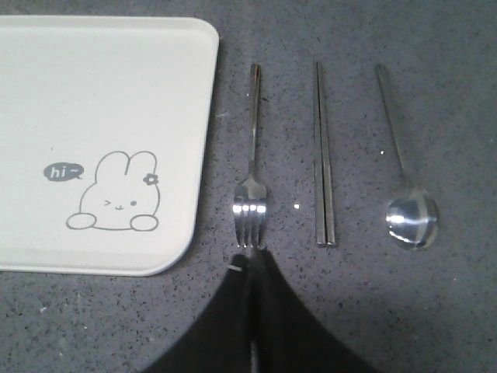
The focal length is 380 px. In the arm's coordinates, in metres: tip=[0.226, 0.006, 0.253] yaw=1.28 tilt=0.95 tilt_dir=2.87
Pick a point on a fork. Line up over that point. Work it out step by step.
Fork: at (249, 201)
Going straight down, the gripper lands at: (263, 359)
Error right in the picture ~ -0.007 m
Error up in the picture ~ 0.107 m
Picture right, in the arm's axes = (cos(yaw), sin(yaw)) = (cos(1.28), sin(1.28)) = (0.287, 0.958)
Picture up, in the arm's axes = (-sin(yaw), cos(yaw)) = (-0.958, 0.287)
Move = error right * picture right + error up * picture up = -0.007 * (0.287, 0.958) + 0.107 * (-0.958, 0.287) = (-0.105, 0.024) m
Goal = tip + move = (0.226, 0.006) + (-0.105, 0.024) = (0.121, 0.030) m
Distance to move = sqrt((-0.105)**2 + 0.024**2) = 0.108 m
Lined up before moving (within 0.02 m)? 0.108 >= 0.02, so no
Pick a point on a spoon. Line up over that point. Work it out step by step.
Spoon: at (411, 210)
Going straight down, the gripper lands at: (263, 359)
Error right in the picture ~ 0.114 m
Error up in the picture ~ 0.098 m
Picture right, in the arm's axes = (cos(yaw), sin(yaw)) = (cos(1.28), sin(1.28)) = (0.287, 0.958)
Picture up, in the arm's axes = (-sin(yaw), cos(yaw)) = (-0.958, 0.287)
Move = error right * picture right + error up * picture up = 0.114 * (0.287, 0.958) + 0.098 * (-0.958, 0.287) = (-0.061, 0.137) m
Goal = tip + move = (0.226, 0.006) + (-0.061, 0.137) = (0.165, 0.143) m
Distance to move = sqrt((-0.061)**2 + 0.137**2) = 0.150 m
Lined up before moving (within 0.02 m)? 0.150 >= 0.02, so no
